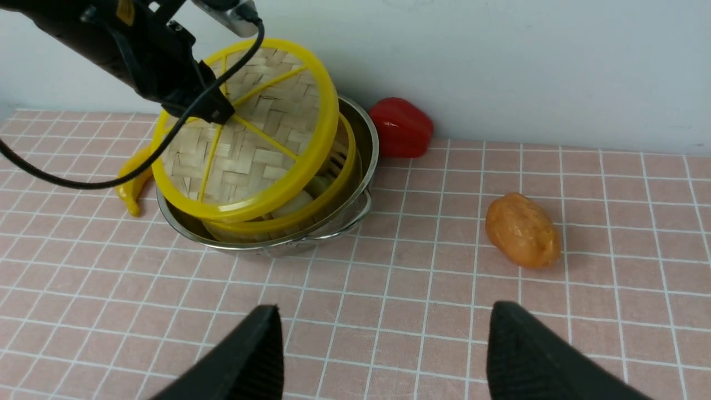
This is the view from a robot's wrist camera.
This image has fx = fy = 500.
[request] Wider than 2 inches? I mean the red pepper at pixel <403, 124>.
[reply] yes
[request] Estimate depth: the lid at pixel <235, 167>.
[reply] 20.7 inches
[request] For this image, determine the depth of the red pepper at pixel <403, 124>.
[reply] 25.7 inches
